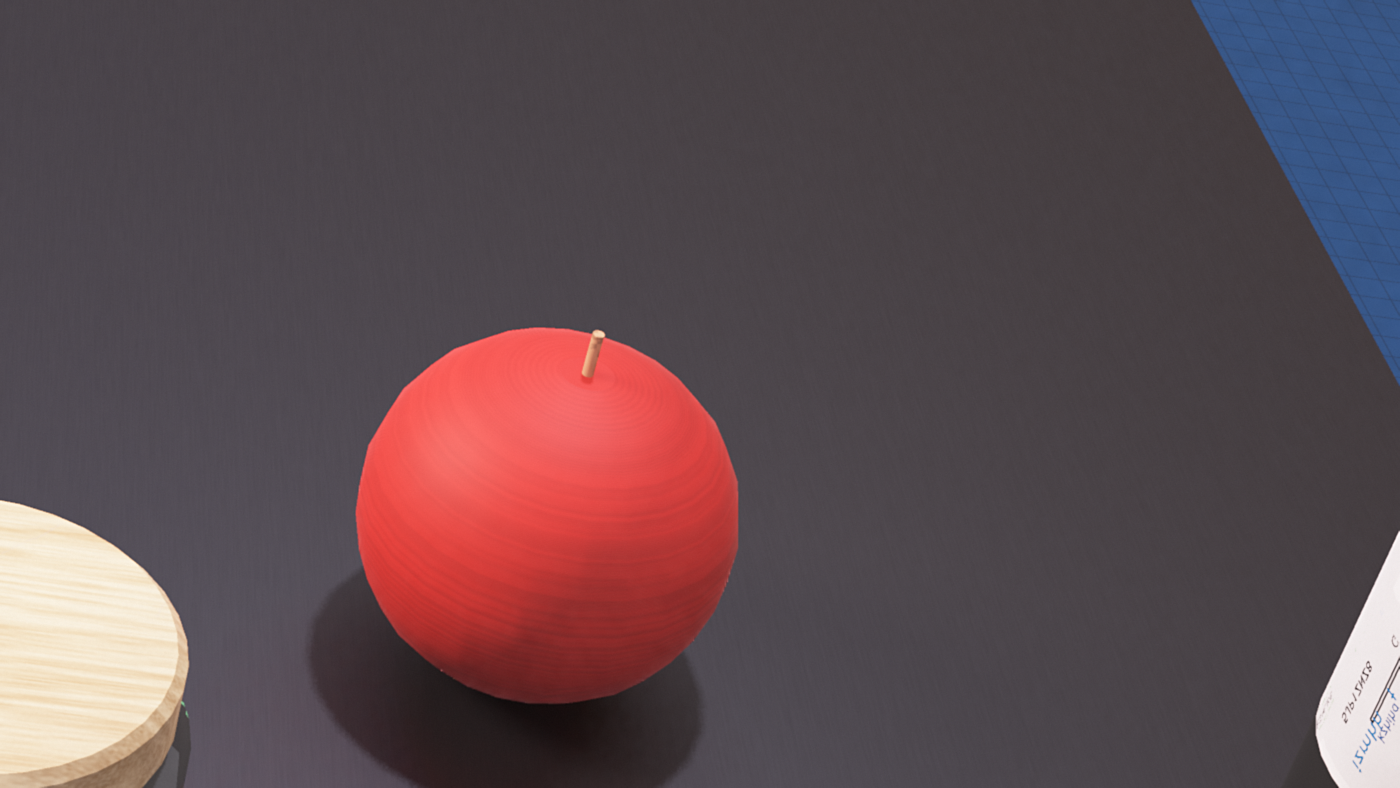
What's the z-distance of the point at (682, 223) from the camera? Answer in a sentence.
Answer:
The point at (682, 223) has a depth from the camera of 34.1 in.
Given the point at (773, 403) and the point at (598, 357), return the one closer to the camera. Answer in a sentence.
Answer:
Of the point at (773, 403) and the point at (598, 357), the shallower in depth is the point at (598, 357).
Which is at a greater distance from the camera, the point at (12, 786) or the point at (258, 119)? Answer in a sentence.
Answer:
When the point at (12, 786) and the point at (258, 119) are compared by camera distance, the farther is the point at (258, 119).
